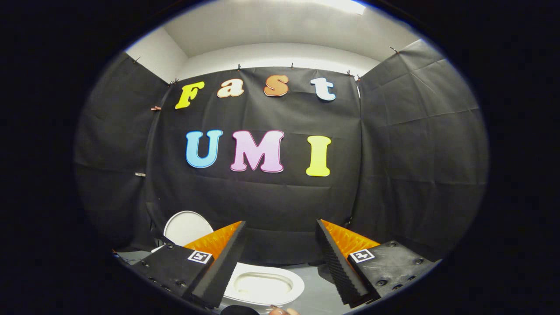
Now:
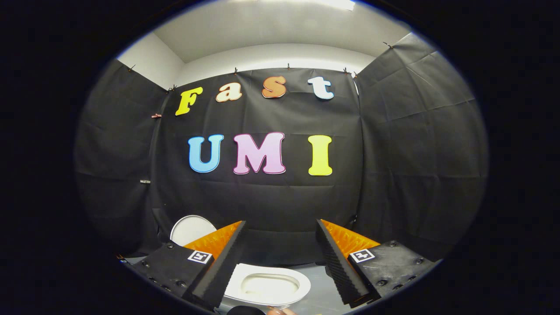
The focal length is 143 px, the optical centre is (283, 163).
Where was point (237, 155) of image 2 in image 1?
[235, 152]
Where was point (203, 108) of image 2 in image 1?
[204, 103]
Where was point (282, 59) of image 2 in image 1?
[286, 58]
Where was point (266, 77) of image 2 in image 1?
[269, 75]
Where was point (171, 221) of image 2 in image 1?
[165, 216]
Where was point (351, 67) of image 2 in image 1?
[354, 69]
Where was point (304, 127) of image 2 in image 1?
[304, 127]
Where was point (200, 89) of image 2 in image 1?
[202, 84]
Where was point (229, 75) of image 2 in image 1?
[231, 71]
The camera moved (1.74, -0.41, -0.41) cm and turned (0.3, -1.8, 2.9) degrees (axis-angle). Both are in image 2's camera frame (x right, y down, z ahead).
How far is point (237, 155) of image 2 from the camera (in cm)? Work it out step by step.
Same point in image 1: (235, 152)
Lens distortion: small
Without the rotation = (235, 152) rotated by (-0.3, 1.8, -2.9) degrees = (239, 155)
Shift in x = 239 - 237 = 2 px, too small to triangulate
Estimated depth: about 97.5 cm
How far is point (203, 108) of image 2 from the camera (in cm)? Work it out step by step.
Same point in image 1: (204, 103)
Lens distortion: too large to triangulate
Estimated depth: about 106.6 cm
